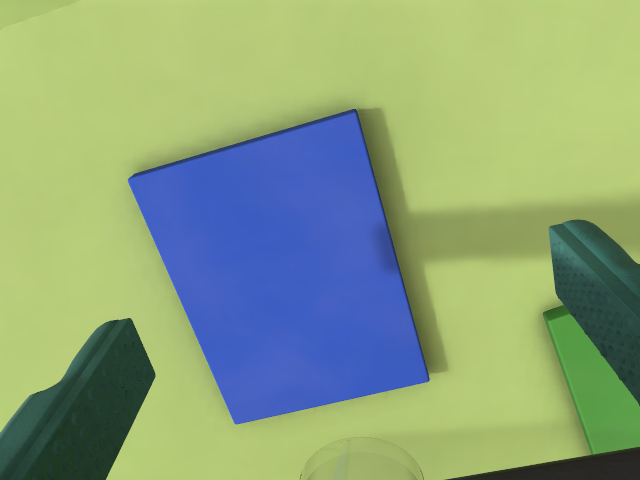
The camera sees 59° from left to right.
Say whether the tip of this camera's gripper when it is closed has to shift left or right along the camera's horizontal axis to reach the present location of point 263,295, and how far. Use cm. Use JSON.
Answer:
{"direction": "left", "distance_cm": 2.7}

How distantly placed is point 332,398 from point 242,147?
111 millimetres

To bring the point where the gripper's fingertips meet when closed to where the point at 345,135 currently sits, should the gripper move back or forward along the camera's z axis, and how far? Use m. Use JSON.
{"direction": "forward", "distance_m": 0.044}

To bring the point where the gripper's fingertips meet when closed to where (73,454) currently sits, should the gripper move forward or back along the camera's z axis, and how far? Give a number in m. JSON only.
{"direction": "back", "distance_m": 0.035}

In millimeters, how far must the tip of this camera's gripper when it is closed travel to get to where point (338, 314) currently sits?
72

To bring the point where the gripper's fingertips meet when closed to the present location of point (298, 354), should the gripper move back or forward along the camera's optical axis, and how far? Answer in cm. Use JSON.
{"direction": "forward", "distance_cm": 7.9}

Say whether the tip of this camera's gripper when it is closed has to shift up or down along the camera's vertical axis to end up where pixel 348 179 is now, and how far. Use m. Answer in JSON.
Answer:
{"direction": "up", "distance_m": 0.039}

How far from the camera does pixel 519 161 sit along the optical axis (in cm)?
20.6

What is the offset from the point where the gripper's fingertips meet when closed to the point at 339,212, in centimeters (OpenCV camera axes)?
(0.2, -2.7, 5.5)

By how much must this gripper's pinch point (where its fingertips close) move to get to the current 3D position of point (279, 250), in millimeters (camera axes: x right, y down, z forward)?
(-20, -13, 62)

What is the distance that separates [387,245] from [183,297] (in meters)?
0.082

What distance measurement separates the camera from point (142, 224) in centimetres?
22.0

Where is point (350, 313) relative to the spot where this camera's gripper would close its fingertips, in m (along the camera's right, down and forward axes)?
(0.007, 0.011, 0.071)

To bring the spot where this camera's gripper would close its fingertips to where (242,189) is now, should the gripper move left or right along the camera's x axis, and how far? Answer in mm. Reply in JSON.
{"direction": "left", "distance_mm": 33}

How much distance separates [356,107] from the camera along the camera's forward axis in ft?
0.656

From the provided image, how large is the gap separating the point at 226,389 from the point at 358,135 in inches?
4.71

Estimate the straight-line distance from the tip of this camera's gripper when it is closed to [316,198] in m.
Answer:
0.063

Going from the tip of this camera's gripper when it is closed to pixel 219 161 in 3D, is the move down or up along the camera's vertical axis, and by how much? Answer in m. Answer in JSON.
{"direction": "up", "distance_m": 0.045}

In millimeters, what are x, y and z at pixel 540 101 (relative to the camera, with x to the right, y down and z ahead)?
(77, -48, 197)

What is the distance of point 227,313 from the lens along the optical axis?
0.224 metres
